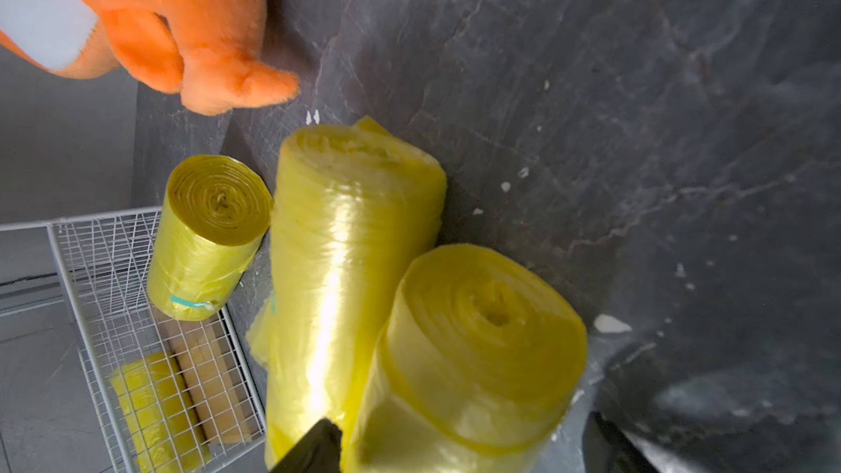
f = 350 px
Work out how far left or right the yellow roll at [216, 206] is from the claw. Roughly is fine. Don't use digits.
left by thirteen centimetres
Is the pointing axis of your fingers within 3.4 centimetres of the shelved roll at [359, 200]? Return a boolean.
false
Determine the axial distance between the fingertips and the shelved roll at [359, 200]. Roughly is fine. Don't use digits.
two centimetres
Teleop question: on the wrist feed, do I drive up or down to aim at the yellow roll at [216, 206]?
up
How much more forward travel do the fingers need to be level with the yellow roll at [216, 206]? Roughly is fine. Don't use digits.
eleven centimetres
